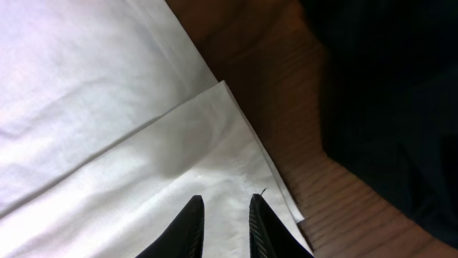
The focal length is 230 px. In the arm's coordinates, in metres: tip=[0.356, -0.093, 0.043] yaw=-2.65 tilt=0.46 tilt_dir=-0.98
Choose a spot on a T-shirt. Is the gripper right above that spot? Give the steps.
T-shirt: at (107, 107)
Where the gripper would land: (231, 185)
Gap right in the image ≈ -0.081 m
Gap up in the image ≈ 0.049 m
Image right, in the arm's axes = (cos(yaw), sin(yaw)) = (cos(-2.65), sin(-2.65)) = (-0.882, -0.472)
Image up, in the arm's axes = (-sin(yaw), cos(yaw)) = (0.472, -0.882)
Move = gap right × image right + gap up × image up = -0.081 × (-0.882, -0.472) + 0.049 × (0.472, -0.882) = (0.095, -0.005) m
Target = tip + move = (0.356, -0.093) + (0.095, -0.005) = (0.451, -0.098) m
Length of the move = √(0.095² + (-0.005)²) = 0.095 m
Lined up (within 0.02 m)? 0.095 ≥ 0.02, so no
